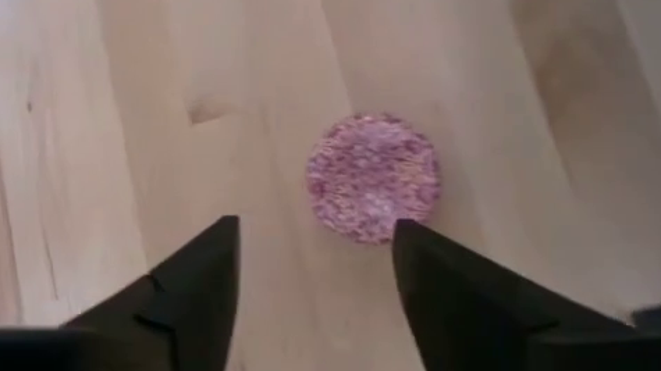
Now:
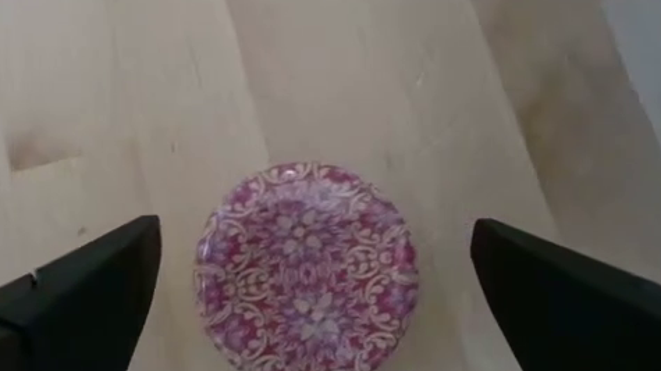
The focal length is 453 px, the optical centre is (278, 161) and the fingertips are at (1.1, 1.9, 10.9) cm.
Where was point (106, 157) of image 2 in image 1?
[248, 113]
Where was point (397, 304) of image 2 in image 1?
[427, 196]
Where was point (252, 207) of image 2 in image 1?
[339, 139]
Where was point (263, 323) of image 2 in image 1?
[346, 205]
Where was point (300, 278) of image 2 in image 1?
[368, 180]
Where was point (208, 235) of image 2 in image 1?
[313, 156]
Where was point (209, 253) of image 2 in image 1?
[314, 166]
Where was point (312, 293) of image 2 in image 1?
[376, 189]
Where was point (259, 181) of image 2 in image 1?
[343, 124]
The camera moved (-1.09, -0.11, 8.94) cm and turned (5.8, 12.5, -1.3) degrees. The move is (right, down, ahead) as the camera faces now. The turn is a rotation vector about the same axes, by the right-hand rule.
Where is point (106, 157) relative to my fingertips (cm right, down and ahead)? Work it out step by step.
Same point in image 1: (248, 113)
Lens distortion: small
Without the rotation = (248, 113) rotated by (-5.8, -12.5, 1.3) degrees = (147, 156)
Parallax in x = 147 - 106 = 41 px
Pixels from centre = 147 - 278 = -131 px
Depth = (focal length × move right - pixels from centre × move ahead) / parallax = (453 × (-1.09) - (-131) × 8.94) / 41 = (-493.77 - (-1171.14)) / 41 = 677.37 / 41 = 16.5 cm
Right of the camera = (x - centre x) × depth / focal length = (106 - 278) × 16.5 / 453 = -6.3 cm
Down from the camera = (y - centre y) × depth / focal length = (157 - 161) × 16.5 / 453 = -0.1 cm
Offset = (right, down, depth) - fingertips = (-6.3, -0.1, 16.5) - (1.1, 1.9, 10.9) = (-7.4, -2.0, 5.6) cm
Between the fingers? no
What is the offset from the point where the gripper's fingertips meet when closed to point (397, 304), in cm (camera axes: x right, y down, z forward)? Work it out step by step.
Same point in image 1: (427, 196)
Lens distortion: small
Without the rotation = (427, 196) rotated by (-5.8, -12.5, 1.3) degrees = (323, 242)
Parallax in x = 323 - 397 = -74 px
Pixels from centre = 323 - 278 = 45 px
Depth = (focal length × move right - pixels from centre × move ahead) / parallax = (453 × (-1.09) - 45 × 8.94) / (-74) = (-493.77 - 402.3) / (-74) = -896.07 / (-74) = 12.1 cm
Right of the camera = (x - centre x) × depth / focal length = (397 - 278) × 12.1 / 453 = 3.2 cm
Down from the camera = (y - centre y) × depth / focal length = (304 - 161) × 12.1 / 453 = 3.8 cm
Offset = (right, down, depth) - fingertips = (3.2, 3.8, 12.1) - (1.1, 1.9, 10.9) = (2.1, 1.9, 1.2) cm
Between the fingers? no
